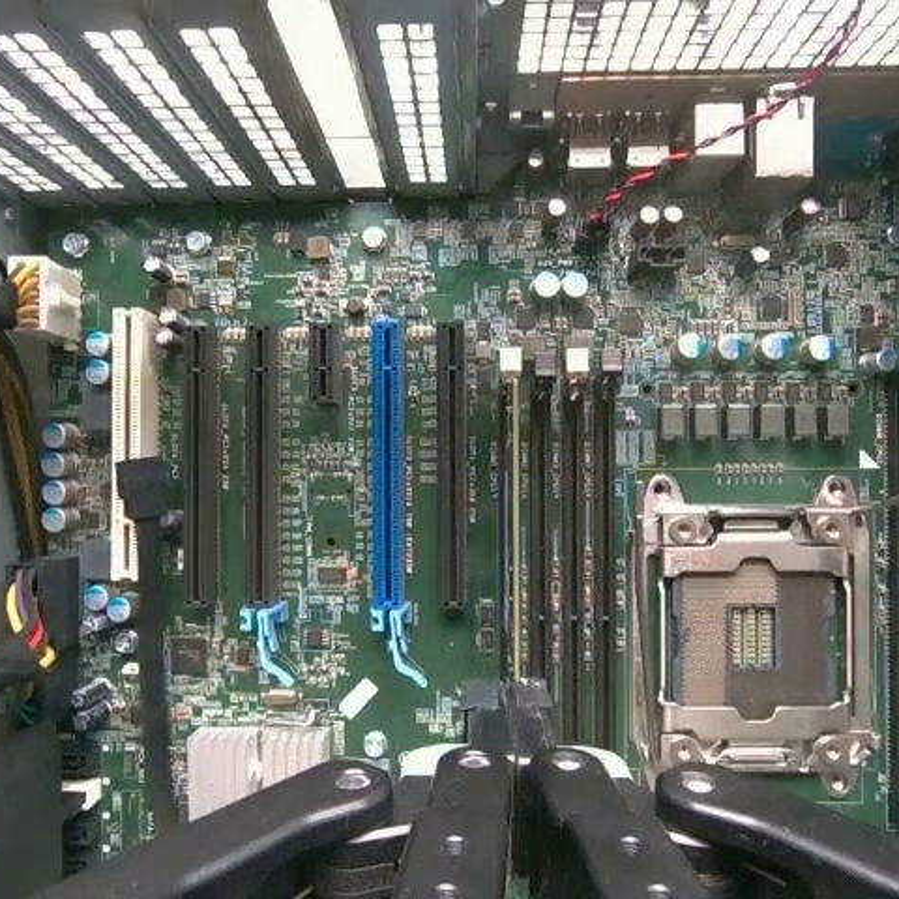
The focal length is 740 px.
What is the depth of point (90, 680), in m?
0.244
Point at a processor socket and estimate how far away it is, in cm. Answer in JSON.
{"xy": [755, 604], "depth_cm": 23.4}
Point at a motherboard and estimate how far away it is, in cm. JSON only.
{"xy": [572, 450], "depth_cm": 23.8}
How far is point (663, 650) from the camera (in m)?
0.232
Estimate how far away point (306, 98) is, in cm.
17.8
